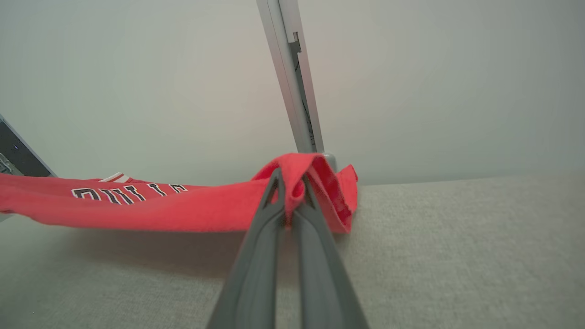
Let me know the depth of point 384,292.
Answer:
14.7cm.
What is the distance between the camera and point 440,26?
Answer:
34.0cm.
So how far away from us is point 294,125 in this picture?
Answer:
49.9cm.
